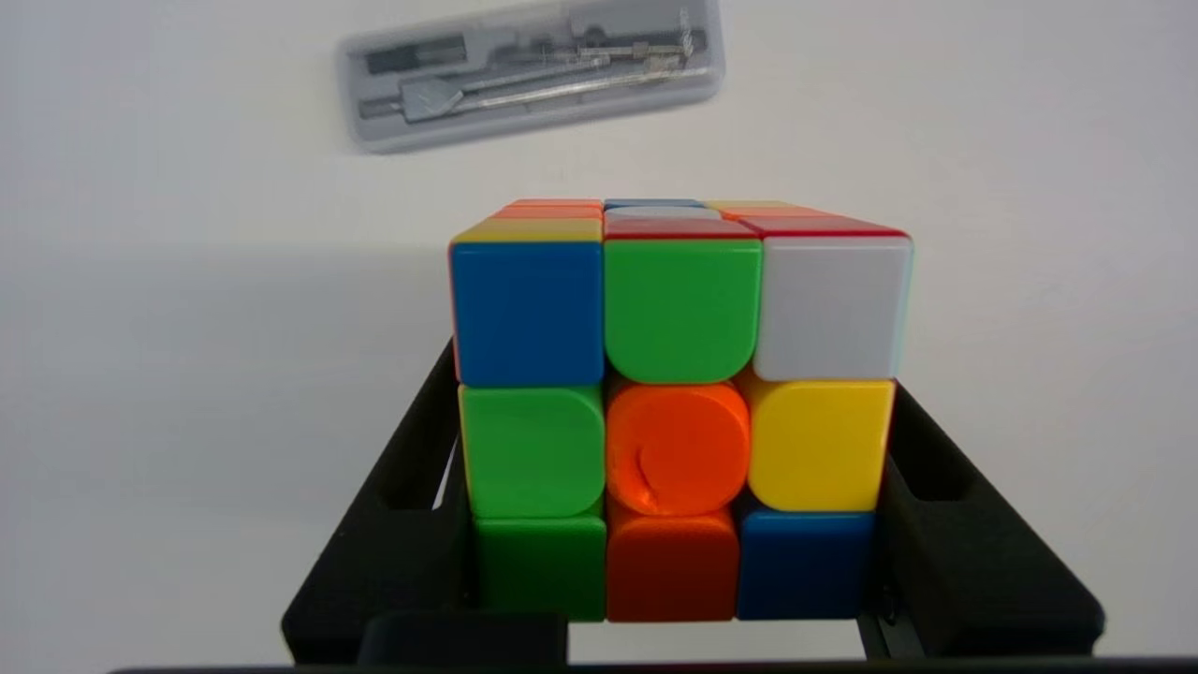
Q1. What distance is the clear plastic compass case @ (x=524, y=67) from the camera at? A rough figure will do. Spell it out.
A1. Twenty centimetres

